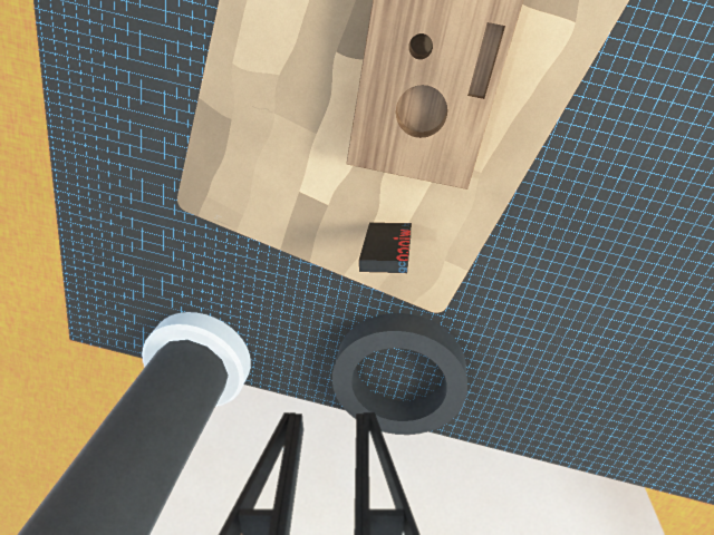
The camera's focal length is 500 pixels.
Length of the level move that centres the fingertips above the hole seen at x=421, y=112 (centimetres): 4.6
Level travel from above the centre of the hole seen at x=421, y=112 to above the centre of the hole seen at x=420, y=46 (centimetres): 3.5
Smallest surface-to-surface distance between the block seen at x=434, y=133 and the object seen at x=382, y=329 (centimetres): 11.7
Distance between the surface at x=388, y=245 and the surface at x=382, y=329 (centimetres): 8.2
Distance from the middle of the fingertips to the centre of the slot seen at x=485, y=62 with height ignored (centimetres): 8.7
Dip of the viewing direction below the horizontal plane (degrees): 60
